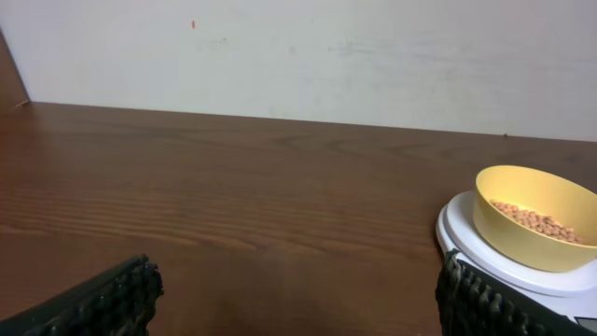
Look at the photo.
- Where do I need to move, side to side and up and down, to be pointing at the white scale at [564, 290]? Roughly is fine.
- 22 centimeters to the right, then 13 centimeters down
- With 17 centimeters more along my pointing direction, would I still be short of the white scale at [564, 290]?
- no
- Determine how far the end effector tips are from the pale yellow bowl at [519, 186]. Roughly is fine.
- about 33 centimeters
